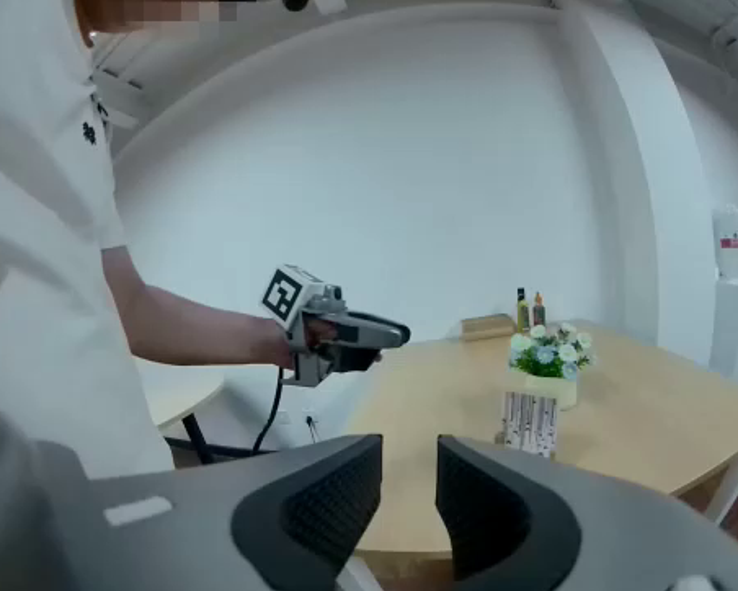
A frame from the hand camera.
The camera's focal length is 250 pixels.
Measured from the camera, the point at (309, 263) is 1.2 meters away.
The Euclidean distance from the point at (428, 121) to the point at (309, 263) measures 0.9 meters.
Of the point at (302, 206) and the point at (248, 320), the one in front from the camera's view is the point at (248, 320).
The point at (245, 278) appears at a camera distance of 1.3 meters.
